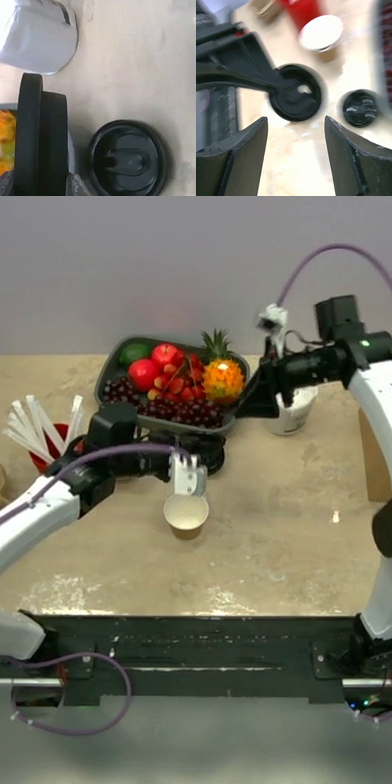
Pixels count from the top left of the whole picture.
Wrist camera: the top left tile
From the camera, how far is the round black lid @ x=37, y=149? 13.2 centimetres or so.
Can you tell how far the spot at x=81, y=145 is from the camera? Close to 39.3 centimetres.
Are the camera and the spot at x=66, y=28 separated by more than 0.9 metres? No.
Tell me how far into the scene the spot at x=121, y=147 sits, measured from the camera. Looks like 36.7 centimetres.
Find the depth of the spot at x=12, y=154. 42.2 centimetres or so.
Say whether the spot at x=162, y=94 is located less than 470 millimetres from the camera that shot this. Yes.
